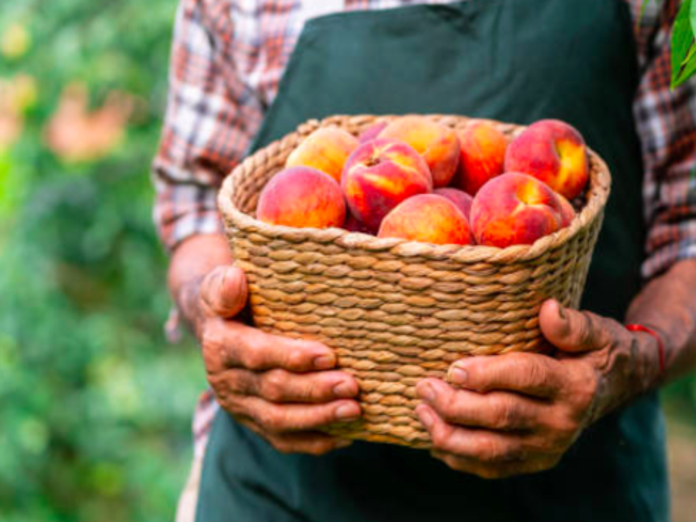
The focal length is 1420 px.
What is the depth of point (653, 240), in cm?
133.8
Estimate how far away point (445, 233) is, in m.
1.011
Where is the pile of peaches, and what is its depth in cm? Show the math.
Location: (434, 183)
Endpoints: (263, 188), (588, 177)
Apparent span = sqrt((588 - 263)**2 + (188 - 177)**2) = 325 px
Physical span ~ 24.5 cm
Distance from the camera = focal length * physical span / apparent span = 1420 * 24.5 / 325 = 107.0 cm
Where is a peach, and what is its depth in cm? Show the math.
Location: (382, 178)
Endpoints: (347, 204), (418, 154)
Apparent span = sqrt((418 - 347)**2 + (204 - 154)**2) = 87 px
Physical span ~ 6.5 cm
Distance from the camera = focal length * physical span / apparent span = 1420 * 6.5 / 87 = 106.1 cm
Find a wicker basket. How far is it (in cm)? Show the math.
Location: (400, 287)
Endpoints: (237, 264), (576, 304)
Apparent span = sqrt((576 - 237)**2 + (304 - 264)**2) = 341 px
Physical span ~ 24.7 cm
Distance from the camera = focal length * physical span / apparent span = 1420 * 24.7 / 341 = 102.9 cm
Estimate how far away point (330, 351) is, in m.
1.050
